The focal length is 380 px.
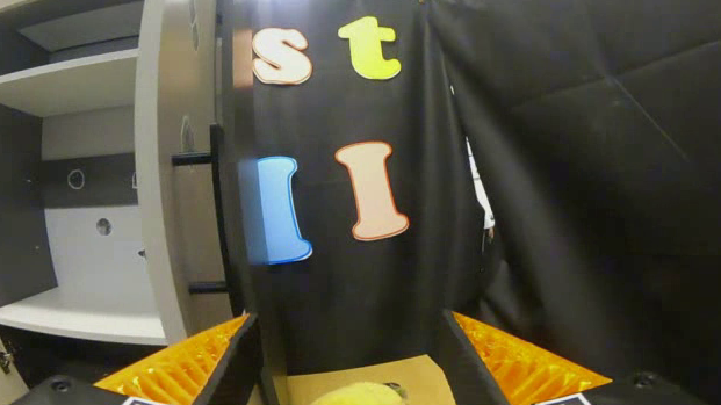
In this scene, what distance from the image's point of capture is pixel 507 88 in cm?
85.4

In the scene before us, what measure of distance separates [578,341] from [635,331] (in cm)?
16.1

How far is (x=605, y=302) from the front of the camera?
0.65 metres

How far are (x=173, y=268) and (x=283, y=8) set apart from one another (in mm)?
1130

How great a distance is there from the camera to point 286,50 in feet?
3.25

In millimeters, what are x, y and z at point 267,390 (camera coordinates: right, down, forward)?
(-123, 299, 442)

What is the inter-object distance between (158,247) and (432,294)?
971mm

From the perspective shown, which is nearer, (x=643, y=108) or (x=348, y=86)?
(x=643, y=108)

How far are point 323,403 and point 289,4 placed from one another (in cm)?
125.1

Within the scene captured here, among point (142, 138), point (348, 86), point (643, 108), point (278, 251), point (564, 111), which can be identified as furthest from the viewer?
point (348, 86)

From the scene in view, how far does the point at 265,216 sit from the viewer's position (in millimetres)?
861

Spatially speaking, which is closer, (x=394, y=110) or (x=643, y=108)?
(x=643, y=108)

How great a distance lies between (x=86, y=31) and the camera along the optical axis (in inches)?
20.31

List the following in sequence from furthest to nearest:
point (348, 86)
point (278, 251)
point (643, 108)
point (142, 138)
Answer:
point (348, 86), point (278, 251), point (643, 108), point (142, 138)

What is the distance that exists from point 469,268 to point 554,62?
0.70 metres

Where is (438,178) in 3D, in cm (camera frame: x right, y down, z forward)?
(23.1, -7.9, 108.1)

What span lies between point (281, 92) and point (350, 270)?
0.59m

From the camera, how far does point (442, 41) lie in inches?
43.20

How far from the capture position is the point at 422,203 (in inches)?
42.23

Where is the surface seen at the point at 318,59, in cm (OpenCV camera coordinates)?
(-12.4, -48.4, 103.3)

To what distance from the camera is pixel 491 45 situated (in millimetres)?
880

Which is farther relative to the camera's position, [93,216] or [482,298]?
[482,298]

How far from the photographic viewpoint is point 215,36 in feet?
1.33
